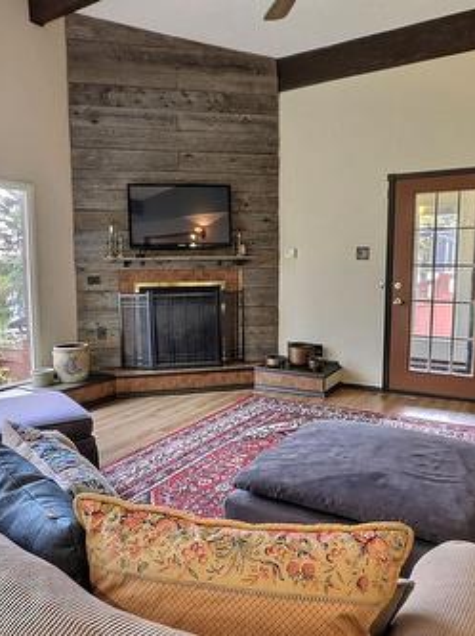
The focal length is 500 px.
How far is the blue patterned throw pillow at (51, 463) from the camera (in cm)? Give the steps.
Edges: (8, 420), (108, 495)
Real size ~ 30.0 cm
Size in pixels = sqrt((108 - 8)**2 + (495 - 420)**2) = 125 px
Distance = focal length * real size / size in pixels = 500 * 30.0 / 125 = 120.0 cm
